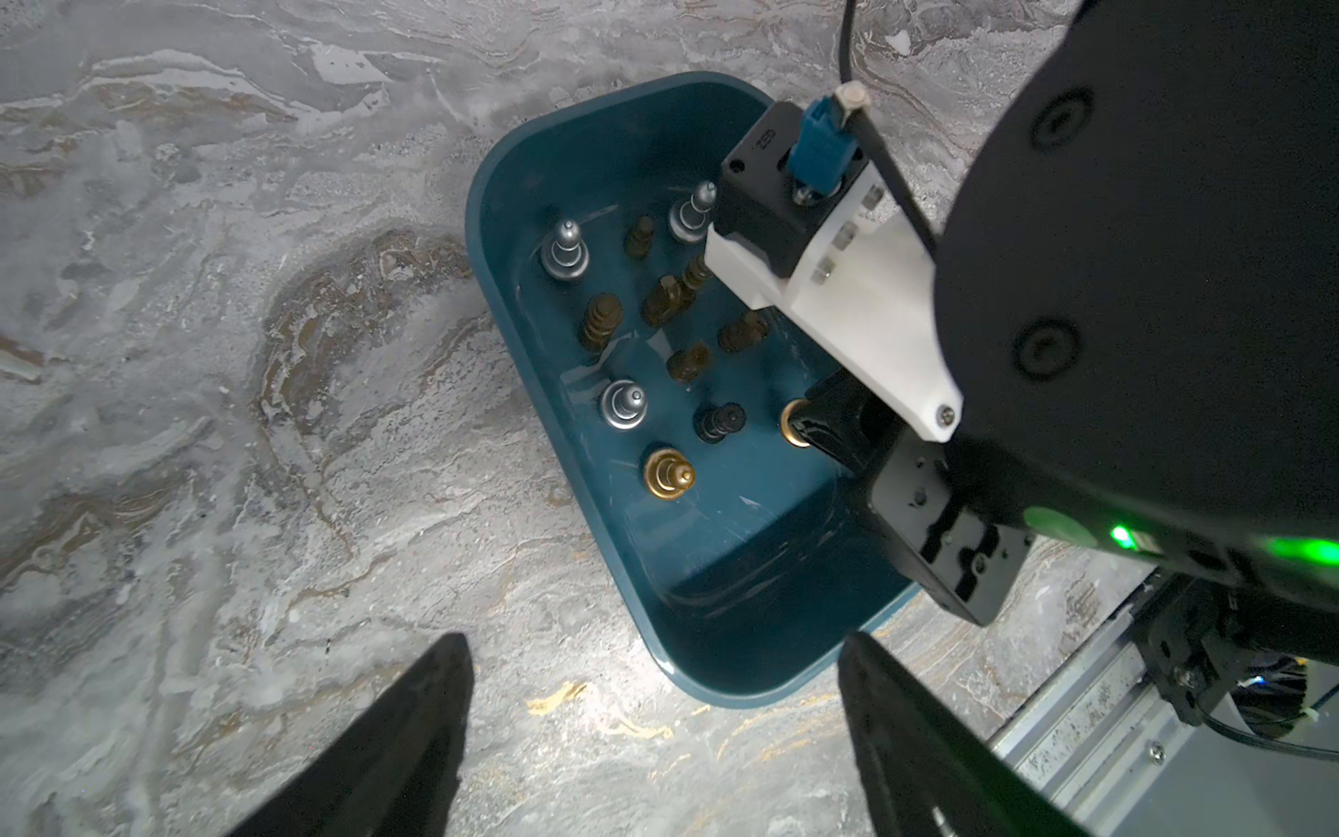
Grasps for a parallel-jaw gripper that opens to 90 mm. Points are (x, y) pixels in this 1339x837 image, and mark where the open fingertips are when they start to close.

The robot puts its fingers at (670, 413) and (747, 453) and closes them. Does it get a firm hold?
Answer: Yes

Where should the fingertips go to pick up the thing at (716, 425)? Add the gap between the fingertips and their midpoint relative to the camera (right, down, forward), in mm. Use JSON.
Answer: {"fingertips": [[706, 395], [711, 457]], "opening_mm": 30, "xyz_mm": [26, 15, 249]}

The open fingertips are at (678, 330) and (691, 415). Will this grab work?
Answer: No

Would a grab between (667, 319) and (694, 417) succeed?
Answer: No

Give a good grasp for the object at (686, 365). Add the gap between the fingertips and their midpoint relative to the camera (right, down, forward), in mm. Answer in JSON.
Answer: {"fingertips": [[674, 340], [697, 391]], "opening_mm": 29, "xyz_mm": [14, -15, 253]}

